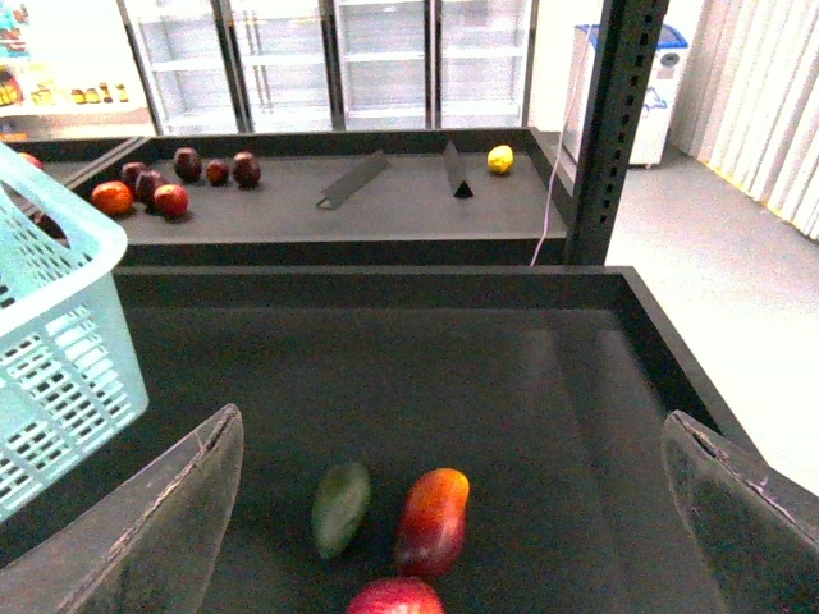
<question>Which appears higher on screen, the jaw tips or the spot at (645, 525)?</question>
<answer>The jaw tips are higher in the picture.</answer>
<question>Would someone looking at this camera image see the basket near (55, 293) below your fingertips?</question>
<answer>No.</answer>
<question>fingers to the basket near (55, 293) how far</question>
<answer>About 30.0 centimetres from the basket.</answer>
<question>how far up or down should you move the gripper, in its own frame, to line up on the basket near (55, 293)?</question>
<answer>Move 7.1 centimetres down.</answer>
